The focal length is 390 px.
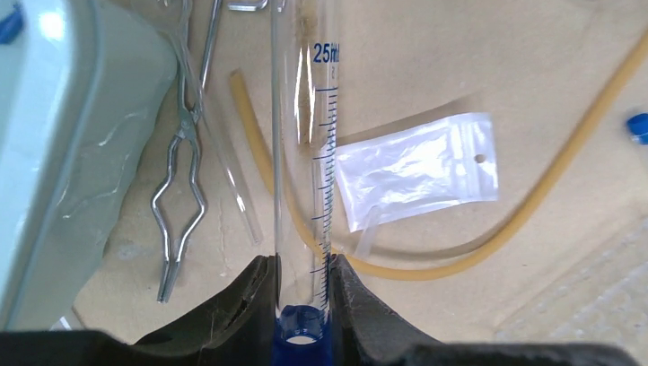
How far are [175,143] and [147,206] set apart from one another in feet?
0.155

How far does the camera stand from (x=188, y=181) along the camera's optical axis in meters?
0.248

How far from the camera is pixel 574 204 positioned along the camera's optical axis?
0.255 meters

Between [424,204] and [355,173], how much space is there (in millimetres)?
50

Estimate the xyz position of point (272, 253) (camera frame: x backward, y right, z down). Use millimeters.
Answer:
(-261, -35, 48)

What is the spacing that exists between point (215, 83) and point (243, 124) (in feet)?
0.094

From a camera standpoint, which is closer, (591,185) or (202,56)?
(202,56)

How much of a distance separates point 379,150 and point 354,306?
0.511 ft

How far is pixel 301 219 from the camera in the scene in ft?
0.487

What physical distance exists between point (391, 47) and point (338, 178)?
84 millimetres

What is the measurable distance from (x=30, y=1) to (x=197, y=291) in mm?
218

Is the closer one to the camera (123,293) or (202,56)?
(202,56)

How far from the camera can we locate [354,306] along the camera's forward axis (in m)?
0.091

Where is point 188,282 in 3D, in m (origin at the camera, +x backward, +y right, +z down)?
(-0.267, -0.096, 0.070)

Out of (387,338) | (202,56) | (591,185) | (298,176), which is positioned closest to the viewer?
(387,338)

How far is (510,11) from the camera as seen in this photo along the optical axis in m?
0.225

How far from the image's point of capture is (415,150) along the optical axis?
0.235m

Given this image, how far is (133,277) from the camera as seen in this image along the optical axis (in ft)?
0.872

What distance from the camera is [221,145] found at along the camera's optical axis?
0.796ft

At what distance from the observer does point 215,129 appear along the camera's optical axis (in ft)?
0.788

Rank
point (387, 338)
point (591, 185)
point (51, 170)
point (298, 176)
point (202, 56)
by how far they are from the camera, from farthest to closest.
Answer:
1. point (591, 185)
2. point (202, 56)
3. point (298, 176)
4. point (51, 170)
5. point (387, 338)

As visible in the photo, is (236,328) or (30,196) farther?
(30,196)

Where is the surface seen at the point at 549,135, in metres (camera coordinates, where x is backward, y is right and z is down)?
(-0.243, 0.142, -0.030)
